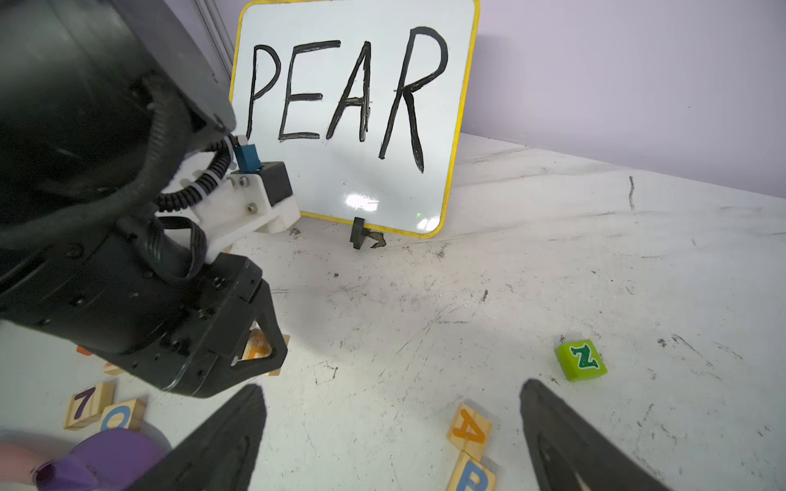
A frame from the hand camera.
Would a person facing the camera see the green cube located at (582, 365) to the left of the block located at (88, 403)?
Yes.
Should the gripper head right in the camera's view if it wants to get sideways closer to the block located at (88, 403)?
No.
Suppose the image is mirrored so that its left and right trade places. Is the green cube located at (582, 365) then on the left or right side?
Left.
